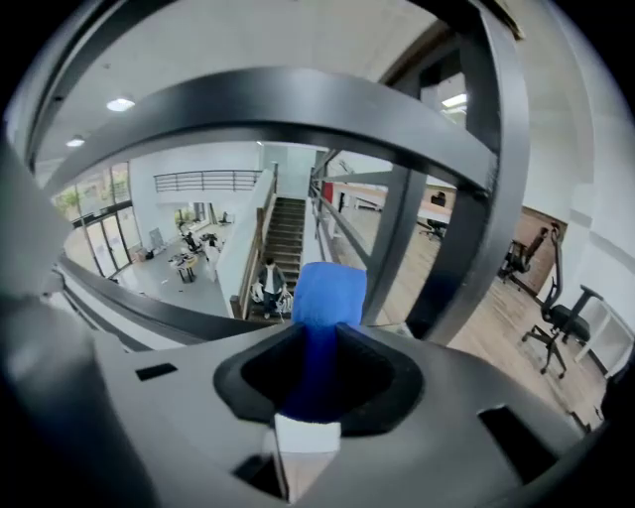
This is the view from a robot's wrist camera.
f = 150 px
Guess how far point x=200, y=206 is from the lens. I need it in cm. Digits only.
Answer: 932
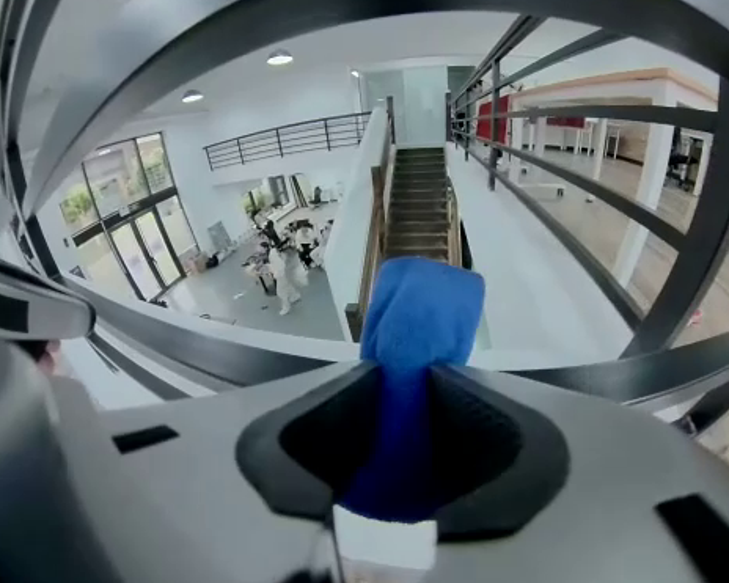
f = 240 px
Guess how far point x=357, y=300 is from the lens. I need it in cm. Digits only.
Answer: 343
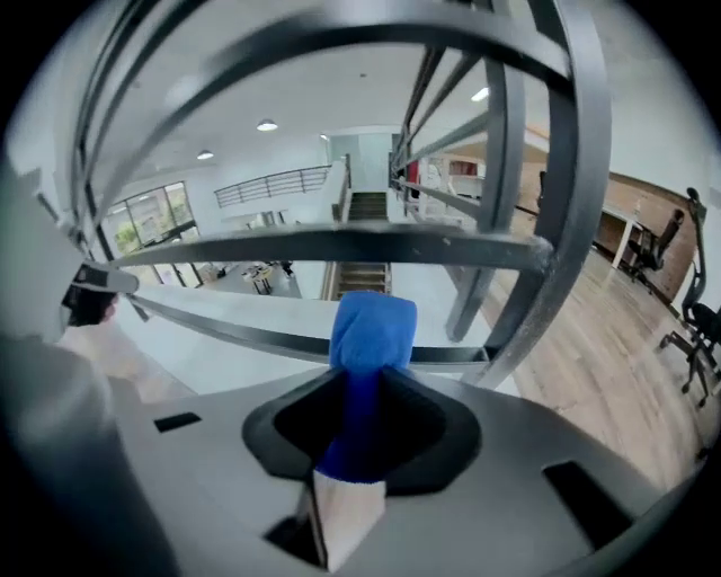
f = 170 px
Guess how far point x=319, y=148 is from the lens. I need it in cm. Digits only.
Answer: 506
